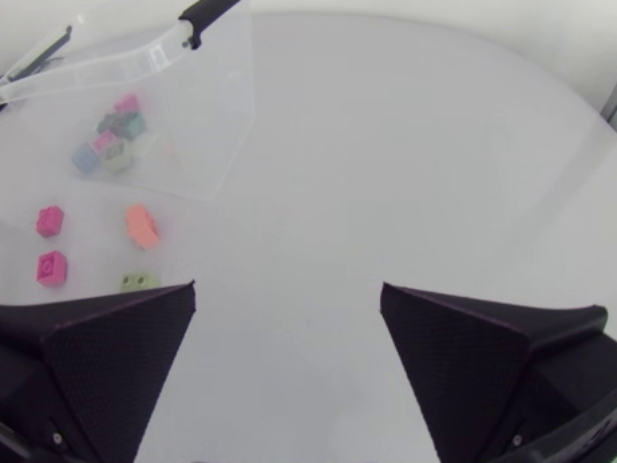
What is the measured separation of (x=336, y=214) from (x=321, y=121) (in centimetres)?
13.2

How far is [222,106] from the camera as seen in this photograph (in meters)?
0.259

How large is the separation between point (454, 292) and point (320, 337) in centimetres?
12.0

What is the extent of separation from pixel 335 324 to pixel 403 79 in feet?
1.154

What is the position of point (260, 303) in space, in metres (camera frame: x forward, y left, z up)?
(0.241, 0.039, -0.058)

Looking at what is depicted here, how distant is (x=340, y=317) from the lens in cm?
23.3

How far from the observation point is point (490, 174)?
29.9 cm

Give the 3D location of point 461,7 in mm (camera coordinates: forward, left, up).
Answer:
(460, -339, 471)

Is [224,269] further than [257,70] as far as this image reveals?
No

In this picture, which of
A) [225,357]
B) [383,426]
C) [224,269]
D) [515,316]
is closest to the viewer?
[515,316]

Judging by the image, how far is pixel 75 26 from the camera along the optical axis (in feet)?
0.794

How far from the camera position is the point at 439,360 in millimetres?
69

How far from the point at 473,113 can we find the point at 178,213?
1.282ft

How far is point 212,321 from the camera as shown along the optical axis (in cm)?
23.3

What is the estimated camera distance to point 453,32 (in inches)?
19.34

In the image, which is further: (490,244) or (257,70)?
(257,70)

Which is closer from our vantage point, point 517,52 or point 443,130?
point 443,130

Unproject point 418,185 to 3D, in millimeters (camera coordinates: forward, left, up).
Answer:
(294, -112, 46)

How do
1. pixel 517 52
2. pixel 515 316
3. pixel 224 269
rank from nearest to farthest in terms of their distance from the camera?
pixel 515 316 < pixel 224 269 < pixel 517 52

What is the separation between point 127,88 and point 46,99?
0.108 meters

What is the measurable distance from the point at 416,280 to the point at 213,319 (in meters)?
0.172

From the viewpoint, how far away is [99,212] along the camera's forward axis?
29.2cm

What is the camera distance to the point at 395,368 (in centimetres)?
21.0
